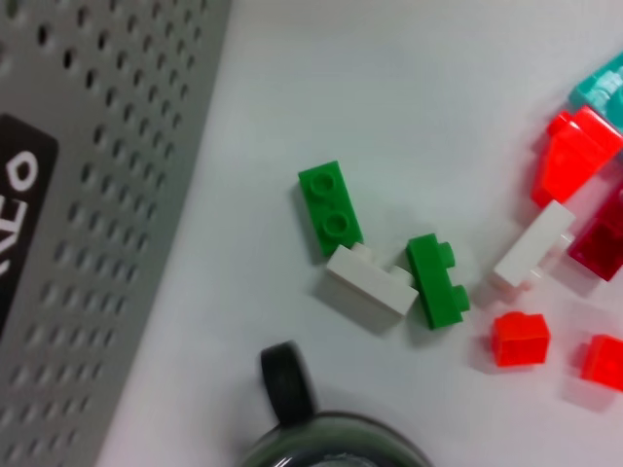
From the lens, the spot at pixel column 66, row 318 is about 15.8 cm away.
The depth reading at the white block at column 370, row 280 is 20.5 cm.
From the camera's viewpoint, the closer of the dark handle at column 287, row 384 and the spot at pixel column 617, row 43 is the dark handle at column 287, row 384.
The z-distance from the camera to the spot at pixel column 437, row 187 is 22.3 cm.
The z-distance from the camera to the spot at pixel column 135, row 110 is 16.9 cm.
